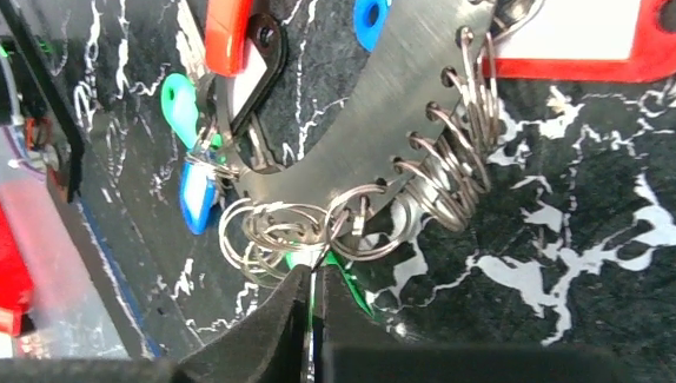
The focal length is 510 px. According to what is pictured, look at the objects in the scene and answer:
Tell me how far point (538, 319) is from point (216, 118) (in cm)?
12.5

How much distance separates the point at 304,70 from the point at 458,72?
64mm

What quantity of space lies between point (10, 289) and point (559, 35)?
0.685 m

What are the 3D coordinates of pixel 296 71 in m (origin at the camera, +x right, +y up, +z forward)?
(-0.013, 0.037, 0.158)

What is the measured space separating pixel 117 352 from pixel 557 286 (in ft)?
1.239

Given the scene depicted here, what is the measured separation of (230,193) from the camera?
7.84 inches

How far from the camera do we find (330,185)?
143 mm

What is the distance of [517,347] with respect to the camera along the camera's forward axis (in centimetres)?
3.4

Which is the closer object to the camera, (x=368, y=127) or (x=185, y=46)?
(x=368, y=127)

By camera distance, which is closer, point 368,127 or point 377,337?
point 377,337

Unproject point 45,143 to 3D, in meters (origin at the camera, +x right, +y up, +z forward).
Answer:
(-0.217, 0.036, 0.378)

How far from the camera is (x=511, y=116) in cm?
11.0

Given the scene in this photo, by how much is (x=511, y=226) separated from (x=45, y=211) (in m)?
0.461

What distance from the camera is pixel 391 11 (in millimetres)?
111

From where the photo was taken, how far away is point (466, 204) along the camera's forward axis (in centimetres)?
11.7

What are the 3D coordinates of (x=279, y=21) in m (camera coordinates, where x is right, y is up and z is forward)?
(-0.018, 0.051, 0.157)

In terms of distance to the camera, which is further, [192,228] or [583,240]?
[192,228]

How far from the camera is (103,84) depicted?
0.917ft

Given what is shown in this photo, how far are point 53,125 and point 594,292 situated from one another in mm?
360

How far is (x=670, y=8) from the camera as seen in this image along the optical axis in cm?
8.5

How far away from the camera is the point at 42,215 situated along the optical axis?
476 mm

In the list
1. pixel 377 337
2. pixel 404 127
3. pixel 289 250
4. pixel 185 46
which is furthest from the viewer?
pixel 185 46

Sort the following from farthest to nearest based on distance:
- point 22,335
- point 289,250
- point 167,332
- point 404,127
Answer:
point 22,335 → point 167,332 → point 289,250 → point 404,127
